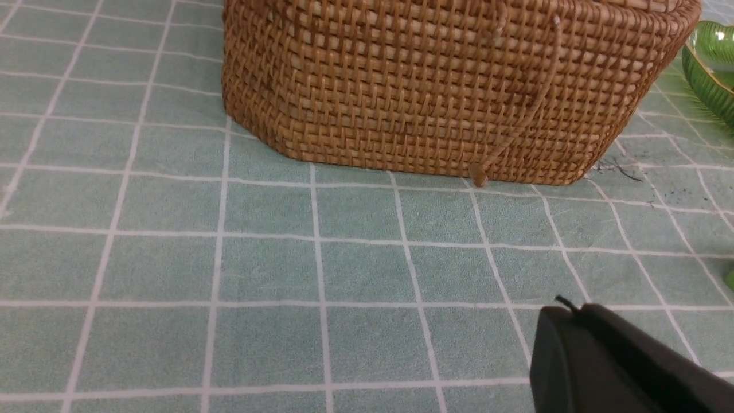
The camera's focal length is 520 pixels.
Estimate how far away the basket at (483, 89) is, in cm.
30.8
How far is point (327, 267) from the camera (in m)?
0.272
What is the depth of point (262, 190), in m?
0.300
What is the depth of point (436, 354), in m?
0.250
